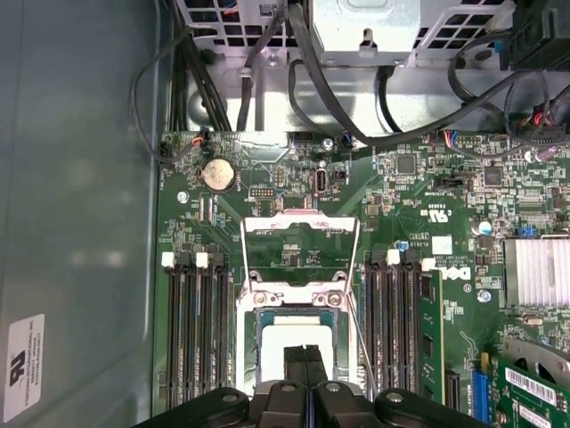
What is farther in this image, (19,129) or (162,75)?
(162,75)

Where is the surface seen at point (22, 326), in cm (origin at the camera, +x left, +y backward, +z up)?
(8.5, -11.4, -3.6)

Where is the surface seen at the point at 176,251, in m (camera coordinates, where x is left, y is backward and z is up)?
(0.068, -0.227, -0.022)

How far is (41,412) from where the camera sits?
0.123 m

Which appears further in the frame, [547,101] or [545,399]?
[547,101]

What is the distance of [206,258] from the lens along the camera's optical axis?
20.9 centimetres

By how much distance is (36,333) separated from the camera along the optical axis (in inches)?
4.74

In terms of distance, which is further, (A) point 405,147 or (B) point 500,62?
(A) point 405,147

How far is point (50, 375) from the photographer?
127mm

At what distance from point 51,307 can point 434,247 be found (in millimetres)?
209

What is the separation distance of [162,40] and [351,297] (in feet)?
0.689

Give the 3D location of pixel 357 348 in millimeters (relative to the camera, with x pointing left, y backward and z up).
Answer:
(-47, -220, -82)

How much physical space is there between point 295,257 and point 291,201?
0.119 ft

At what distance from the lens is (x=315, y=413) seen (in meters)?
0.106

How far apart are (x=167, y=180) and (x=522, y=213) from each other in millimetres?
234

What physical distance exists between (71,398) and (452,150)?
0.249m

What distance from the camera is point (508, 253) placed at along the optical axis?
225 mm

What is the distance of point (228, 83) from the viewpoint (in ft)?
0.837

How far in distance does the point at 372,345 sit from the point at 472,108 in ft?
0.528

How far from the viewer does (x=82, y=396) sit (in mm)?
148

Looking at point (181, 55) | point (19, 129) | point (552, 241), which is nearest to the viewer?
point (19, 129)

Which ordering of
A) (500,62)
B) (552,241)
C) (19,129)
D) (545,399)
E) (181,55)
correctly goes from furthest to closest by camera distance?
(181,55)
(552,241)
(500,62)
(545,399)
(19,129)

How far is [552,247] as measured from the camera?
0.221 metres
